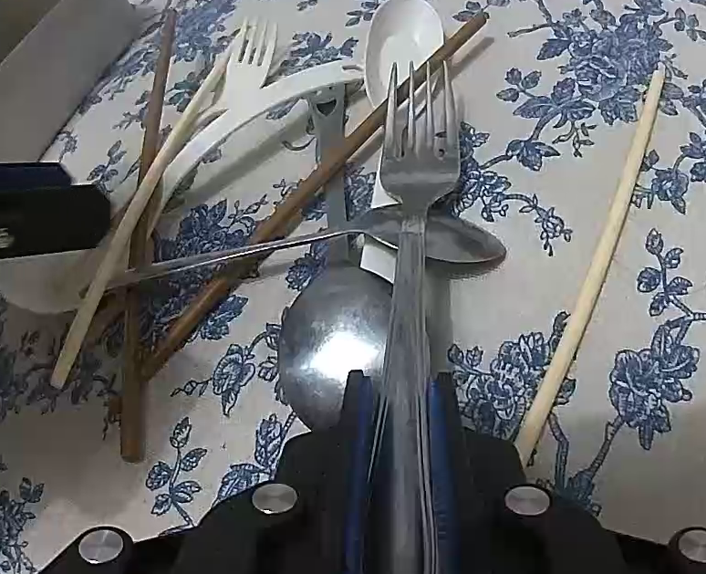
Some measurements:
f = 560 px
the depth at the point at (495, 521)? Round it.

About 3 in from the camera.

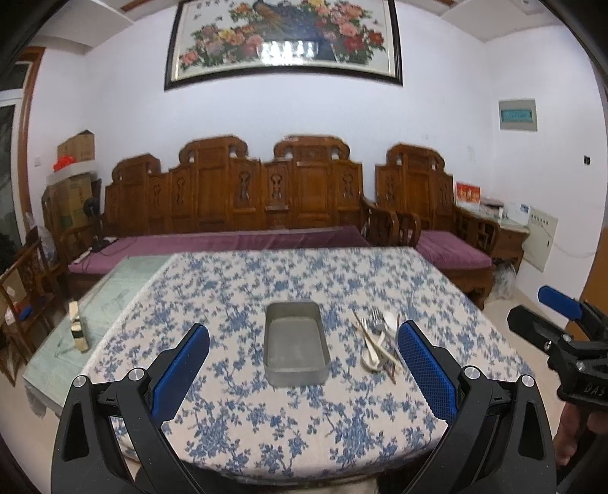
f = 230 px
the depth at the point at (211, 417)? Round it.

About 12 in from the camera.

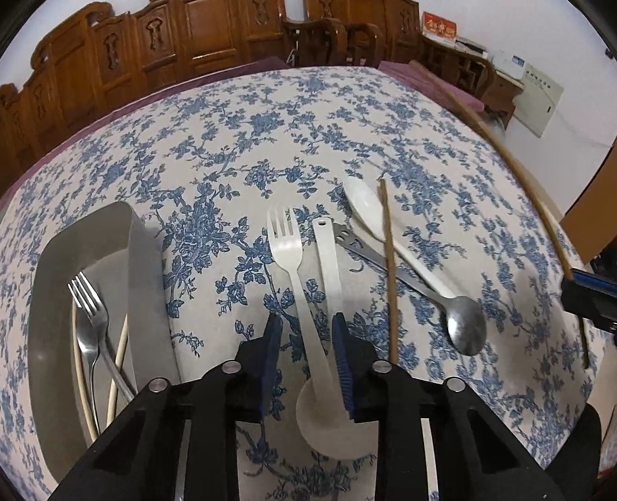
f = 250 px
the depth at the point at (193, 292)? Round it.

About 7 in from the camera.

